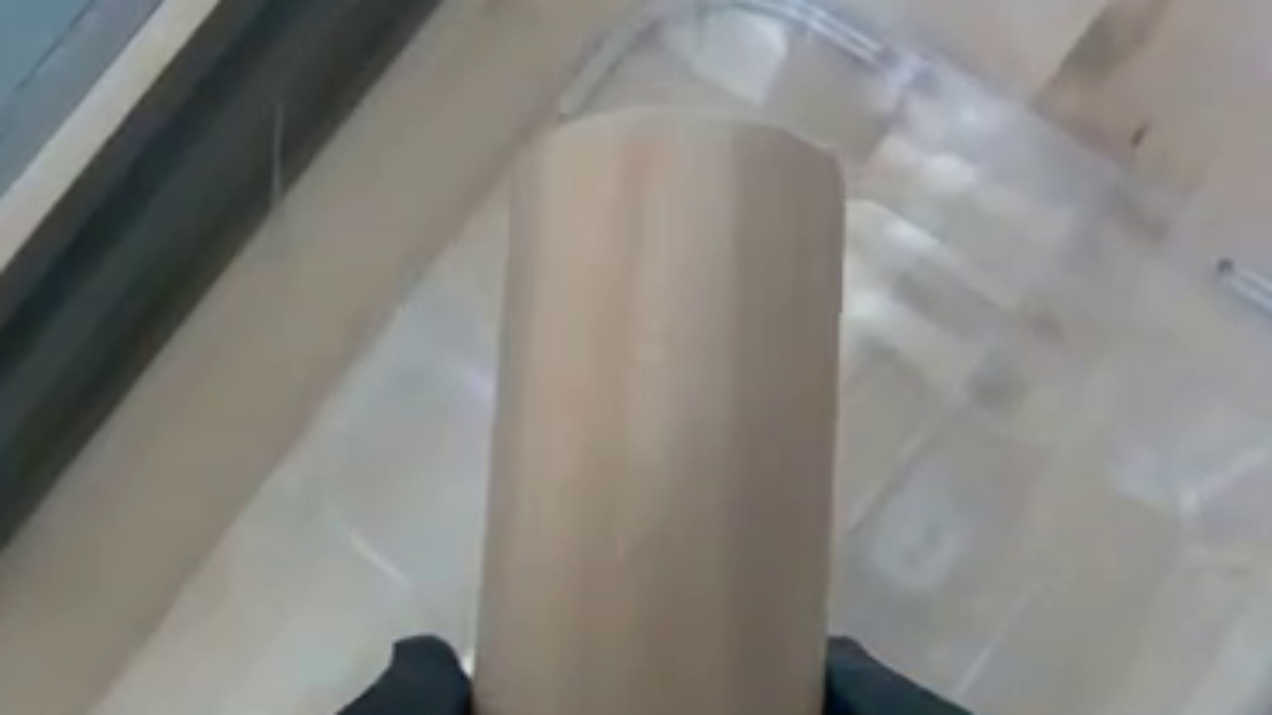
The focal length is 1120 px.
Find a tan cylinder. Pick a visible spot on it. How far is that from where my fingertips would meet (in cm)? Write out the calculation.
Where the fingertips would meet: at (626, 696), depth ≈ 11.0 cm
Tan cylinder: at (661, 469), depth ≈ 8.6 cm
Ahead = object depth − fingertip depth = 8.6 − 11.0 = -2.4 cm
Right of the fingertips ≈ 0.1 cm
Down from the fingertips ≈ -2.2 cm
Total distance = √(ahead² + right² + down²) = √((-2.4)² + 0.1² + (-2.2)²) = 3.3 cm
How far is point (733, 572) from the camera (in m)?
0.09
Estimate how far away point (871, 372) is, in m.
0.18
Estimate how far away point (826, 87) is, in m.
0.18
